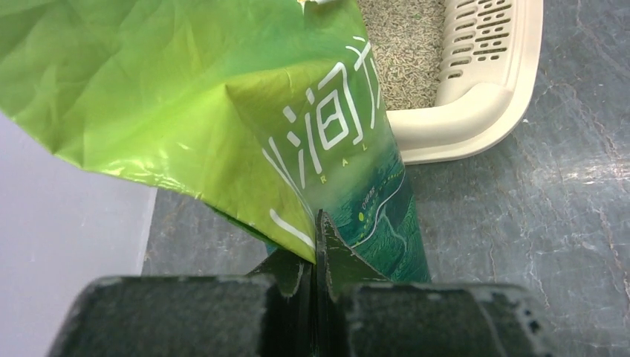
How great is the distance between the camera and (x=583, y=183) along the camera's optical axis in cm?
28.6

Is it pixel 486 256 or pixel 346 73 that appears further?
pixel 486 256

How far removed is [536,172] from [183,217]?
0.498 m

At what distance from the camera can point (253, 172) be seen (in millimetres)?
91

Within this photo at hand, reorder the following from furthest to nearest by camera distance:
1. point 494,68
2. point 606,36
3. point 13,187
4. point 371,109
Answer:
point 13,187 → point 606,36 → point 494,68 → point 371,109

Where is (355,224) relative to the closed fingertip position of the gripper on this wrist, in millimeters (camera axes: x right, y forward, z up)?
(20, 13, -4)

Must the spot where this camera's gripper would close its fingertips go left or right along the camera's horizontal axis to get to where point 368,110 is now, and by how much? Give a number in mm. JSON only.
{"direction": "right", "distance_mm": 27}

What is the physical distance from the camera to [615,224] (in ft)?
0.882

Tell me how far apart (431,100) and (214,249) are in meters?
0.367

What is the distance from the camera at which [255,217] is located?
86 mm

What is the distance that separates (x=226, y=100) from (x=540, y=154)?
1.063 ft

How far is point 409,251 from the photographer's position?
0.692ft

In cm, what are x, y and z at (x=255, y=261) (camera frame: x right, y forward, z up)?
(-8.8, 44.2, -11.3)

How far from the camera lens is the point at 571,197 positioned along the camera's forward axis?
28.7 cm

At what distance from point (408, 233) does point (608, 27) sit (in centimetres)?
29.8

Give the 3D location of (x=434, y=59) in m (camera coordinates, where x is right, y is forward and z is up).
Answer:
(0.129, 0.359, 0.135)

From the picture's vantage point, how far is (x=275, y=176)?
9.9 cm

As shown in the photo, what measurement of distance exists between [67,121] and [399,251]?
0.577ft

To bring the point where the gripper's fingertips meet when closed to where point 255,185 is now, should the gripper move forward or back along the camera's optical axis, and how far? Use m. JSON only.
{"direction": "back", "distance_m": 0.059}

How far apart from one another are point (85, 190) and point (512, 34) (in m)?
0.597

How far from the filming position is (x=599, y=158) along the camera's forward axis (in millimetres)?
284

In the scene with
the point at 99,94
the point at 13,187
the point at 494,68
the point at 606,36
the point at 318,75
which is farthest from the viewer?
the point at 13,187

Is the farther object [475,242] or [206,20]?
[475,242]

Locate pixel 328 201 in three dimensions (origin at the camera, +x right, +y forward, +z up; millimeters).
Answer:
(4, 143, -10)

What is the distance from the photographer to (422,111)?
26.3cm

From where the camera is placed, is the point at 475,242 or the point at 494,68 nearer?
the point at 494,68

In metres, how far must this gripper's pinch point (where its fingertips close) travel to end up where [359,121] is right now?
0.053
